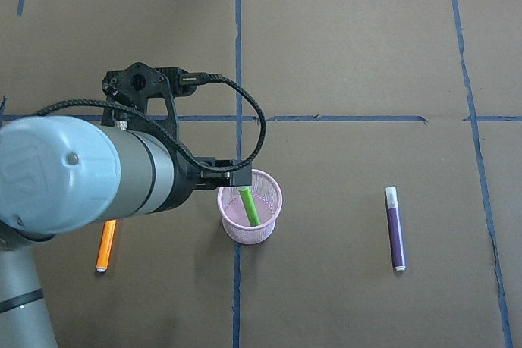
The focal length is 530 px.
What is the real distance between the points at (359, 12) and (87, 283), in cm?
66.7
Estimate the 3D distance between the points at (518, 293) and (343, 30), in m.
0.53
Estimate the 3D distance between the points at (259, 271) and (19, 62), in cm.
55.8
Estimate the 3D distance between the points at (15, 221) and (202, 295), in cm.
48.3
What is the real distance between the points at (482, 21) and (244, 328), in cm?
69.7
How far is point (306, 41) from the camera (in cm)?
95.1
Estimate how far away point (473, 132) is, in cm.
89.2
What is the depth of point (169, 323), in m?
0.78
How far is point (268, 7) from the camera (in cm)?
98.3
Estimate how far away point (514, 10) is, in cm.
98.1
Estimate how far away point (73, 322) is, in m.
0.78
